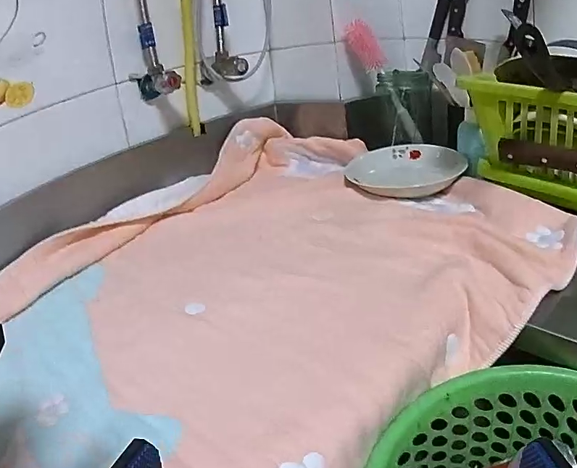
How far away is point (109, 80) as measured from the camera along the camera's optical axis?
24.85 inches

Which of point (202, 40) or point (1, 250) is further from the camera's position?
point (202, 40)

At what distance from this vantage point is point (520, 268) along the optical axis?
1.250ft

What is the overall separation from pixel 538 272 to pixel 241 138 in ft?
1.814

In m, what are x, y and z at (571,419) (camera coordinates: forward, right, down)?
(0.311, 0.250, 0.156)

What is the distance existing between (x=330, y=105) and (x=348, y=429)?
618 mm

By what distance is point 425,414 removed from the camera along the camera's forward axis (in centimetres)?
31.3

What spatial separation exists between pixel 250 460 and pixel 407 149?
600mm

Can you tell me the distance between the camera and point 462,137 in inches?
25.71

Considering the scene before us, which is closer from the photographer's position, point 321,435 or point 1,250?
point 321,435

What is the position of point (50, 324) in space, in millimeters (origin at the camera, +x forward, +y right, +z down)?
(448, -273, 90)

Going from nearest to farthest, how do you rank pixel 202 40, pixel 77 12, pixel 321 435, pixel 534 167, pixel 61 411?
1. pixel 321 435
2. pixel 61 411
3. pixel 534 167
4. pixel 77 12
5. pixel 202 40

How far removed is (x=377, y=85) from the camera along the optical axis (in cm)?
75.3

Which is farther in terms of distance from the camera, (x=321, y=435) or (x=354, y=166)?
(x=354, y=166)

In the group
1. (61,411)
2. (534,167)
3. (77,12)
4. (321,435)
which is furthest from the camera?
(77,12)

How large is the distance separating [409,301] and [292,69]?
0.591 meters

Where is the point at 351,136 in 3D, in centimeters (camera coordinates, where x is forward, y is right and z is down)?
(76.6, 10.6, -17.3)

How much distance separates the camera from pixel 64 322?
44.6 centimetres

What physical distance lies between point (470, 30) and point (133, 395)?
83.0 cm

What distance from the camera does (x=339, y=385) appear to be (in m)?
0.305

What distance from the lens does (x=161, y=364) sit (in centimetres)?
35.6

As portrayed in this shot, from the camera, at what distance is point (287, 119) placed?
0.862m

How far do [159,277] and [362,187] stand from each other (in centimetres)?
30.4
